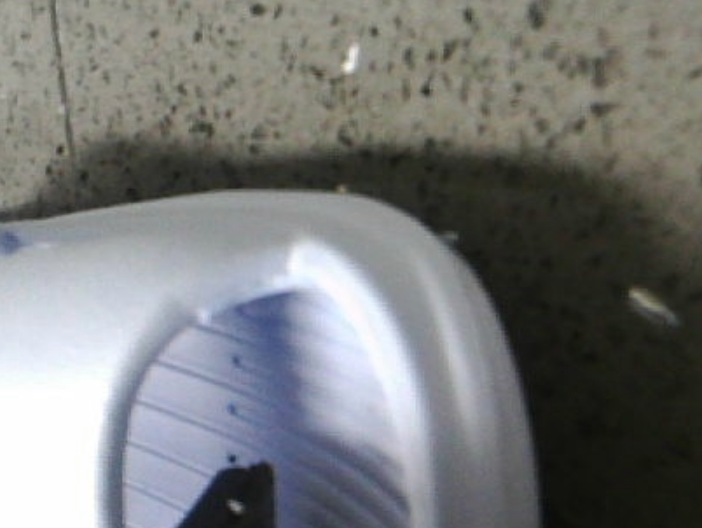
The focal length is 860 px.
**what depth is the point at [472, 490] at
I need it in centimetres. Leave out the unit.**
8.6

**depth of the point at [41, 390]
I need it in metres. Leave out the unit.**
0.106

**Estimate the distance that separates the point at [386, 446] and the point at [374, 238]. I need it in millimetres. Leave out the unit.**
24

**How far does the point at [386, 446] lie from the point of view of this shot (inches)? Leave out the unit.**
3.8

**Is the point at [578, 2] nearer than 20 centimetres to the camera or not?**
yes

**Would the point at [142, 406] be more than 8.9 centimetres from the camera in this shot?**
yes

